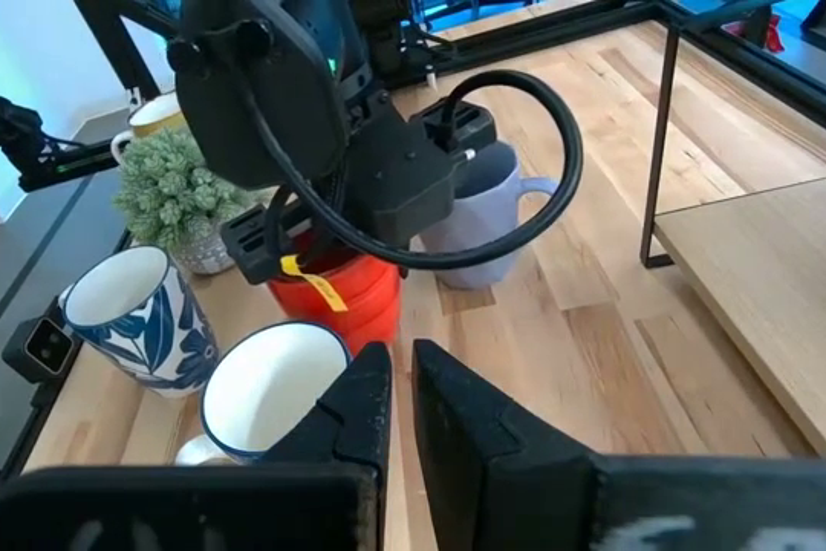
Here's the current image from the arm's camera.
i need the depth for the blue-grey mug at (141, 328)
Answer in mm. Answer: The depth is 350 millimeters.
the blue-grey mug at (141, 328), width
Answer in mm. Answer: My estimate is 75 millimeters.
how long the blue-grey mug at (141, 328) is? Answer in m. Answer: I'd guess 0.126 meters.
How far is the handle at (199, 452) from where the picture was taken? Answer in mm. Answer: Roughly 258 millimeters.
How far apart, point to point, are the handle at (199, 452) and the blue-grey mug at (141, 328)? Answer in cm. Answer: Just about 12.8 centimeters.
